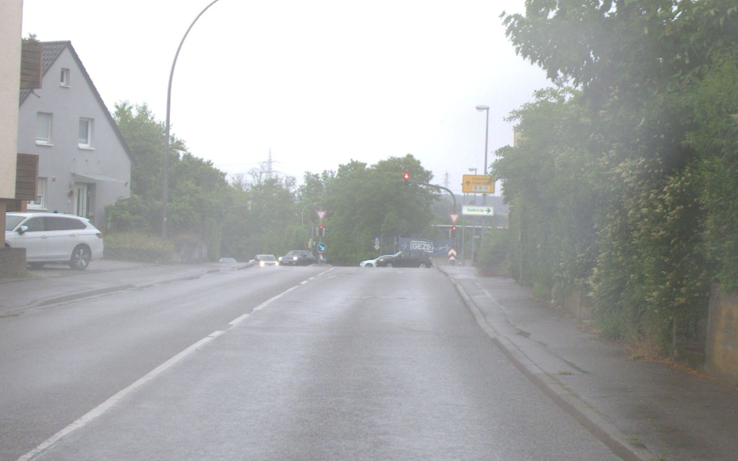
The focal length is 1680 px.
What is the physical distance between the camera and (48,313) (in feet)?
86.3

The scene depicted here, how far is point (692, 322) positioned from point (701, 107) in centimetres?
230

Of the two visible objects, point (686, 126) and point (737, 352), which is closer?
point (737, 352)

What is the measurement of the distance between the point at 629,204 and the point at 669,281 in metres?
4.59

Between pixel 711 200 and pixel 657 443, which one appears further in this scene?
pixel 711 200

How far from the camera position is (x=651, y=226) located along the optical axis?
66.8 ft

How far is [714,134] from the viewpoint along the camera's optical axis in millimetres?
15550

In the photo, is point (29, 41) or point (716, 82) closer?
point (716, 82)

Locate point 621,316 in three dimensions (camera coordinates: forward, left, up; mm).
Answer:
(21074, -3165, -1079)

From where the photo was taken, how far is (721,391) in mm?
14615

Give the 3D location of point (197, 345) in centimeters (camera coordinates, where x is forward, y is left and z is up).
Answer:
(2018, 206, -137)

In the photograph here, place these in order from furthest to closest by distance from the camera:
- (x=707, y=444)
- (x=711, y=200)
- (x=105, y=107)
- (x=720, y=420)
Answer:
(x=105, y=107) > (x=711, y=200) > (x=720, y=420) > (x=707, y=444)

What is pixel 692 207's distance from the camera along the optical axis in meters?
17.4

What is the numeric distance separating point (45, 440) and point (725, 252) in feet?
22.9

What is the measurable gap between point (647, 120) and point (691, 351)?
95.8 inches

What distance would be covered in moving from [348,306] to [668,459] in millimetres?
19664

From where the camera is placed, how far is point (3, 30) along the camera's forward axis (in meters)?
38.5

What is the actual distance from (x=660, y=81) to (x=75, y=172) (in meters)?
52.6

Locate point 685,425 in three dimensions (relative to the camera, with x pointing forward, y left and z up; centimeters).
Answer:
(1203, -227, -139)

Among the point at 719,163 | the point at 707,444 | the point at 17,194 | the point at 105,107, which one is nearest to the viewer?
the point at 707,444

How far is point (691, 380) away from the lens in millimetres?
15524

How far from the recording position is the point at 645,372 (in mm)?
16307

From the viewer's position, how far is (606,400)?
1375cm
